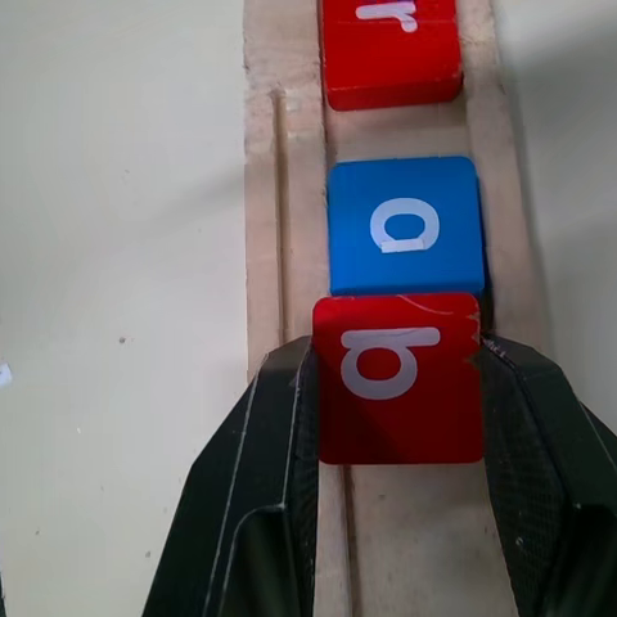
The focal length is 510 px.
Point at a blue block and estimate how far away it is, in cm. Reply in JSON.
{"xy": [402, 215], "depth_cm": 11.4}
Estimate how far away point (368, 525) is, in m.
0.11
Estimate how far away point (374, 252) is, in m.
0.11
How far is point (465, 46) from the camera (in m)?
0.13
